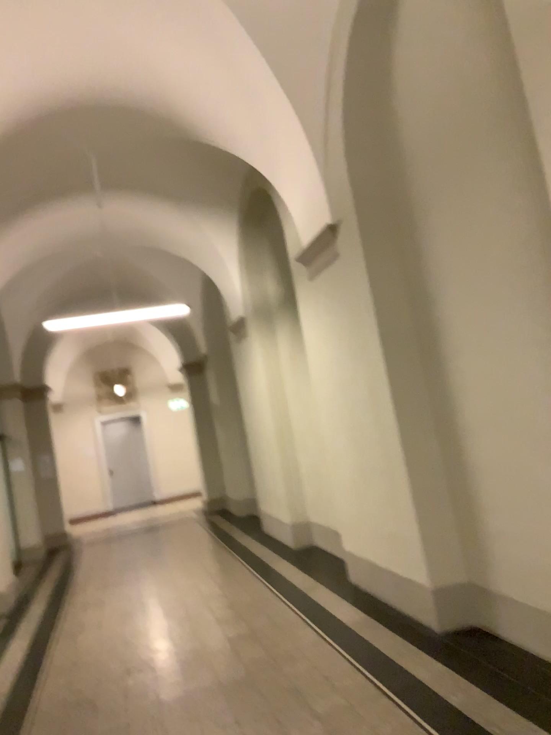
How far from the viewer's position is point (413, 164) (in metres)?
4.19

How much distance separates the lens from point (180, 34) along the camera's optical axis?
450cm

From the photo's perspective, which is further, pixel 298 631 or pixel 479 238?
pixel 298 631

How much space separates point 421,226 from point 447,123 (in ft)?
2.38

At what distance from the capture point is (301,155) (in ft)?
16.2

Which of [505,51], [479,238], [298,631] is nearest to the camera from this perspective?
[505,51]

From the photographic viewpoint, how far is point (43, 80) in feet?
15.6

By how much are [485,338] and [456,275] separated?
0.46m

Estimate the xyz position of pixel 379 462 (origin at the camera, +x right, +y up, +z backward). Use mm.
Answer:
(826, -810, -4855)

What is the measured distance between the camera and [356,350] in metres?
4.98

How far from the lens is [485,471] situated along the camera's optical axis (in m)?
3.88

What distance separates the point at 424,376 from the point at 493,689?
1949 millimetres

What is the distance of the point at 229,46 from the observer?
4574 mm

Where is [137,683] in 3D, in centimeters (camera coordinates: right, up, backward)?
(-96, -227, -432)

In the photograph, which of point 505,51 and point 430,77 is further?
point 430,77

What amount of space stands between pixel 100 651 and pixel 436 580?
2.75 meters

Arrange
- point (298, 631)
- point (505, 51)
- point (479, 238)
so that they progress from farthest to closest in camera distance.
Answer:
point (298, 631) > point (479, 238) > point (505, 51)

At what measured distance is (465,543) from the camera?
425cm

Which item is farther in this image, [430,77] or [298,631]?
[298,631]

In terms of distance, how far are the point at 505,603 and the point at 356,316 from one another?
227cm

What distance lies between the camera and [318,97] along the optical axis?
15.1 ft

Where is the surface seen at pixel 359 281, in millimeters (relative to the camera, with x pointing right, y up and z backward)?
(645, 595, -4691)

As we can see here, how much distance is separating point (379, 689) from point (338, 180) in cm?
350
